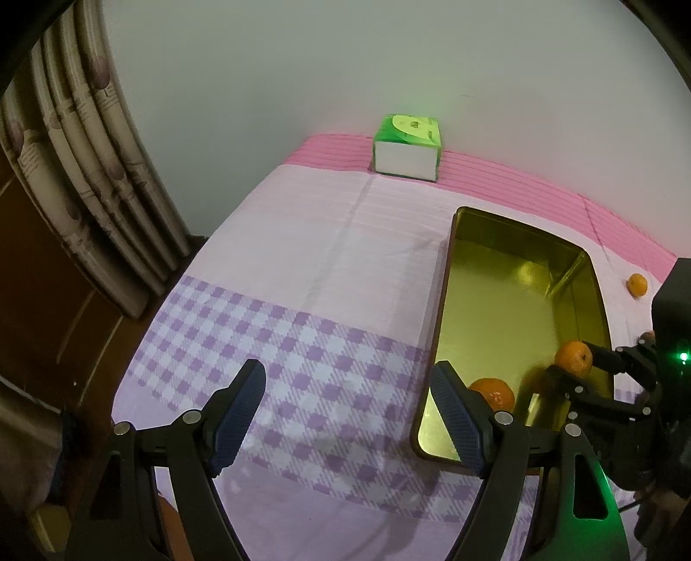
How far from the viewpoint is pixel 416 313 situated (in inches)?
9.23

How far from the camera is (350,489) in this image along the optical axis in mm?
155

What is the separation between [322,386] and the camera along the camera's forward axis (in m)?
0.201

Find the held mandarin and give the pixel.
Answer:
(573, 357)

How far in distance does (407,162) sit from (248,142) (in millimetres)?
419

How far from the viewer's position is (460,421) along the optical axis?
7.8cm

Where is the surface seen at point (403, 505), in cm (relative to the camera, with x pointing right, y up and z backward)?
(4.2, -15.6, -14.5)

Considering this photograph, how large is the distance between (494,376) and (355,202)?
0.260m

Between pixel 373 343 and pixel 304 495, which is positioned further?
pixel 373 343

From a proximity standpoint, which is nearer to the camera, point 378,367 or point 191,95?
point 378,367

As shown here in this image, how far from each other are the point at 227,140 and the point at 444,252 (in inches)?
23.49

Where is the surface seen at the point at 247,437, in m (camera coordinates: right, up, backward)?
(-0.078, -0.116, -0.179)

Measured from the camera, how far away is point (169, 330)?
0.236m

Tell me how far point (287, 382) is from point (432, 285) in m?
0.161

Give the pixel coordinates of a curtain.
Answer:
(87, 173)

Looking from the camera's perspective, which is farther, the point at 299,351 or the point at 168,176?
the point at 168,176

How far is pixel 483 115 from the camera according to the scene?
0.337 m

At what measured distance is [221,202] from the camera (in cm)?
74.8

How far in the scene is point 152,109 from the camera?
1.586 feet
